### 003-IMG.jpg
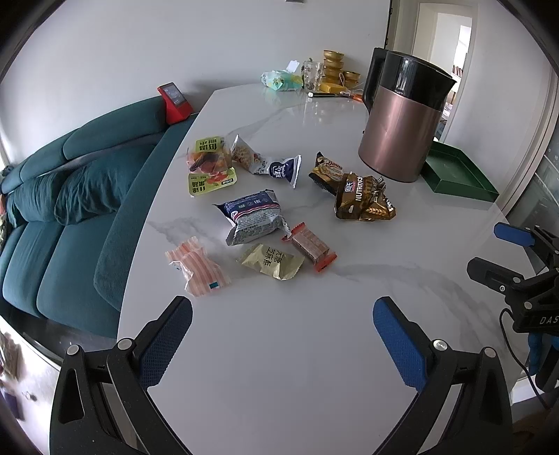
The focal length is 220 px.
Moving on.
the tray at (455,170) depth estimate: 43.4 centimetres
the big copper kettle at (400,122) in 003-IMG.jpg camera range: 28.2 centimetres
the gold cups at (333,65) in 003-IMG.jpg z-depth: 73.4 centimetres
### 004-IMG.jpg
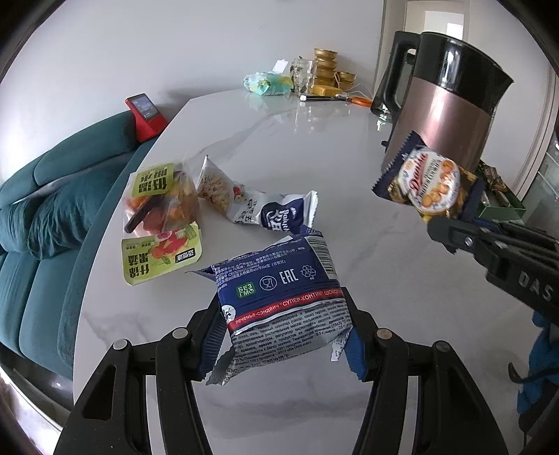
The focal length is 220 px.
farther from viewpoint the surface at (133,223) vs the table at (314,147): The table at (314,147)
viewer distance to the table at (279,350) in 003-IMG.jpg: 18.2 centimetres
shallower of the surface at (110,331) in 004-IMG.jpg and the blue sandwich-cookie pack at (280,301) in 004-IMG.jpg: The blue sandwich-cookie pack at (280,301) in 004-IMG.jpg
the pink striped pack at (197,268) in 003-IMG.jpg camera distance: 20.7 centimetres
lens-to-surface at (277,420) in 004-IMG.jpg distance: 9.9 centimetres
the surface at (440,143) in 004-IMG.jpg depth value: 18.5 centimetres
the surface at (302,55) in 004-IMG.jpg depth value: 67.2 centimetres
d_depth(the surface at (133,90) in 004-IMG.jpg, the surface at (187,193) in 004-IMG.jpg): 45.7 centimetres
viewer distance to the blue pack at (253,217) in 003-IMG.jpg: 23.3 centimetres
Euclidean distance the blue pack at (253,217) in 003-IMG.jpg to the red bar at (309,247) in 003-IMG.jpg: 7.0 centimetres
